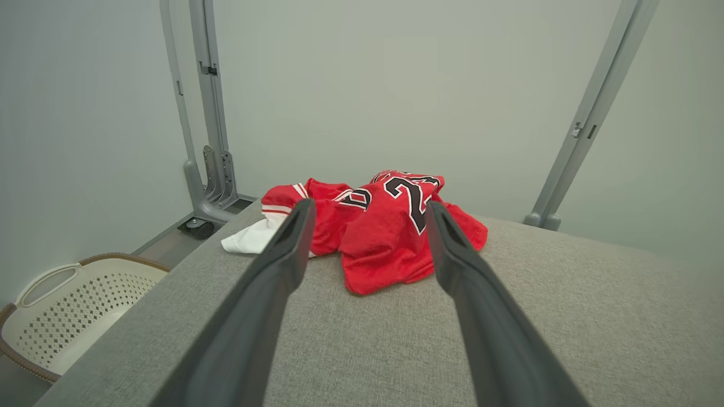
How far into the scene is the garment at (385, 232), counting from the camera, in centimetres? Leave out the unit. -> 27.4
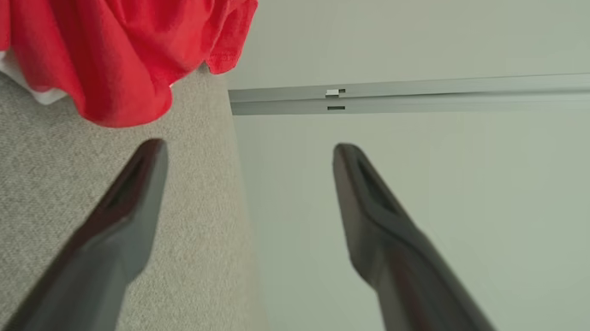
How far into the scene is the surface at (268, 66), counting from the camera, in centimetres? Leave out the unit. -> 73.3
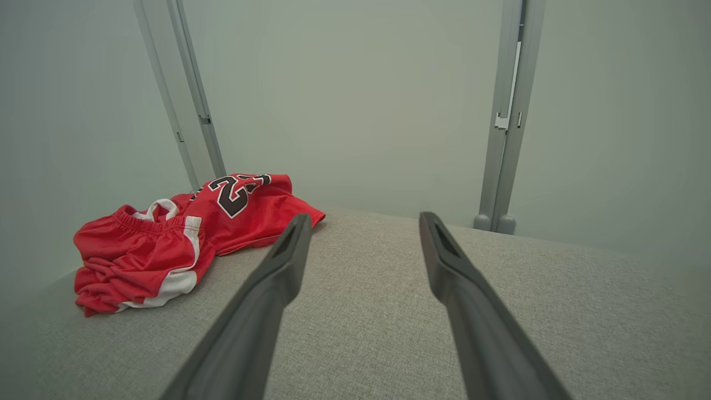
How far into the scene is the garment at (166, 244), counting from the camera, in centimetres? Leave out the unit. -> 30.1
